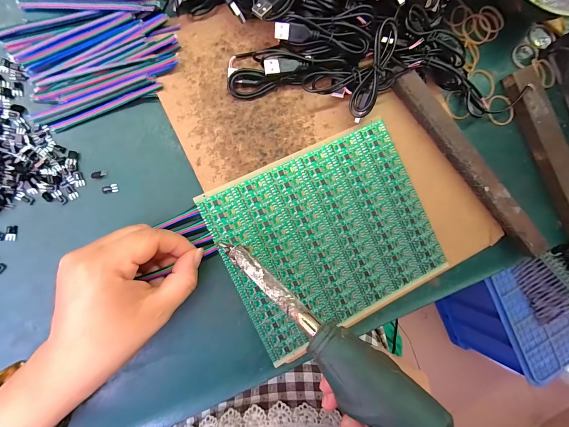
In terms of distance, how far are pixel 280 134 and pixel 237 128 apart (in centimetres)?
4.0

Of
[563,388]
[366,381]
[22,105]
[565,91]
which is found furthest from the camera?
[563,388]

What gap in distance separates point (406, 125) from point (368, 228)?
0.375 ft

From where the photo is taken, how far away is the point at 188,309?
0.245 meters

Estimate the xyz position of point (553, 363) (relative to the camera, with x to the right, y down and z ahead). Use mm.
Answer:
(805, 448, 832)

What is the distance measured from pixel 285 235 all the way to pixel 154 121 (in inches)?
6.03

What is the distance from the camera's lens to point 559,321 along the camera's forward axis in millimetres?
829

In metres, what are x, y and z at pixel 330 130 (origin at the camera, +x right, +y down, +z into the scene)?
(0.045, -0.080, 0.267)

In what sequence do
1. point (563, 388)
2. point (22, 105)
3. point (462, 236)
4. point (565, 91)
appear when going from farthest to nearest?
point (563, 388), point (565, 91), point (462, 236), point (22, 105)

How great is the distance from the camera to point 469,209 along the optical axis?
0.285 meters

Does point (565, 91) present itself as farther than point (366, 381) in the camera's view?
Yes

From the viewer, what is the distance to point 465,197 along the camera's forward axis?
0.286 m

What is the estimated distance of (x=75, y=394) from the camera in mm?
174

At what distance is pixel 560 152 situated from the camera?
29.3 centimetres

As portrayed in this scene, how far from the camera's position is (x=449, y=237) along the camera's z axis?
0.283 m

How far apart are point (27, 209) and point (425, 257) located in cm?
35.5

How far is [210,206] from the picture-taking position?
24.3 cm

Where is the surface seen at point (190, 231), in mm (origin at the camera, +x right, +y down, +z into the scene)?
(-80, 15, 236)

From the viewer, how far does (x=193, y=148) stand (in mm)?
244

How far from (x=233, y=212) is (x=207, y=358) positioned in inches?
5.29

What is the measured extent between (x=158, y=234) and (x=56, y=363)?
97 mm

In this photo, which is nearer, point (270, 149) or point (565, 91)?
point (270, 149)

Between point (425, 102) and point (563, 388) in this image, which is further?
point (563, 388)
